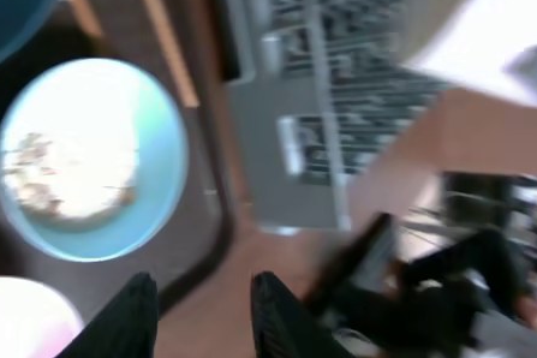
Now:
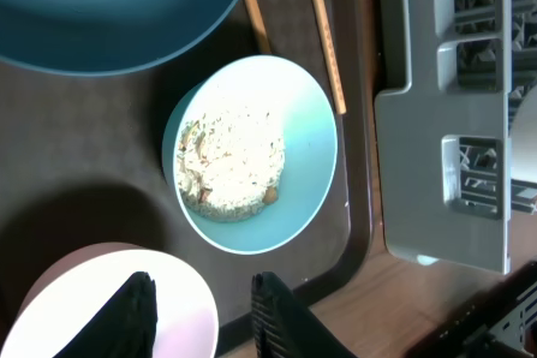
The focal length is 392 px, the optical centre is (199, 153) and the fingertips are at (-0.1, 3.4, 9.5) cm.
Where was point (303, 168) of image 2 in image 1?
[153, 166]
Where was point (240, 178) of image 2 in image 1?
[93, 184]
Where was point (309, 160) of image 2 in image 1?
[157, 157]
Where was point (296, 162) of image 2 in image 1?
[147, 161]
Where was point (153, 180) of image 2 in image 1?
out of view
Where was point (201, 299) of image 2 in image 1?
[57, 316]
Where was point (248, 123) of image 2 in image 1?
[92, 128]
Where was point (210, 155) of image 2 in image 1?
[54, 166]
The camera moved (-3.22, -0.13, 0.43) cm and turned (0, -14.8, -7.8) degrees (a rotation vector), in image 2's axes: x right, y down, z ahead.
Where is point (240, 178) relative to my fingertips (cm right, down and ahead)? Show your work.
Same point in image 1: (93, 184)
Lens distortion: small
With the camera's turn undone = (93, 184) rotated by (0, 14.8, 7.8) degrees = (193, 175)
Parallax in x = 193 - 240 = -47 px
Pixels from centre = 193 - 199 = -6 px
Depth = (focal length · move right - pixels from centre · move ahead) / parallax = (392 · (-3.22) - (-6) · 0.43) / (-47) = (-1262.24 - (-2.58)) / (-47) = -1259.66 / (-47) = 26.8 cm
Right of the camera = (x - centre x) · depth / focal length = (240 - 199) · 26.8 / 392 = 2.8 cm
Down from the camera = (y - centre y) · depth / focal length = (178 - 153) · 26.8 / 392 = 1.7 cm
From the fingertips = (right, down, depth) - fingertips = (2.8, 1.7, 26.8) - (-0.1, 3.4, 9.5) = (2.9, -1.7, 17.3) cm
Between the fingers? no
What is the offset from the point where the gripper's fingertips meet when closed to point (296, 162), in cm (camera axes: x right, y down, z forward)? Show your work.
Same point in image 1: (147, 161)
Lens distortion: small
With the camera's turn undone = (147, 161) rotated by (0, 14.8, 7.8) degrees = (248, 161)
Parallax in x = 248 - 296 = -48 px
Pixels from centre = 248 - 199 = 49 px
Depth = (focal length · move right - pixels from centre · move ahead) / parallax = (392 · (-3.22) - 49 · 0.43) / (-48) = (-1262.24 - 21.07) / (-48) = -1283.31 / (-48) = 26.7 cm
Right of the camera = (x - centre x) · depth / focal length = (296 - 199) · 26.7 / 392 = 6.6 cm
Down from the camera = (y - centre y) · depth / focal length = (162 - 153) · 26.7 / 392 = 0.6 cm
From the fingertips = (right, down, depth) - fingertips = (6.6, 0.6, 26.7) - (-0.1, 3.4, 9.5) = (6.7, -2.8, 17.2) cm
Between the fingers? no
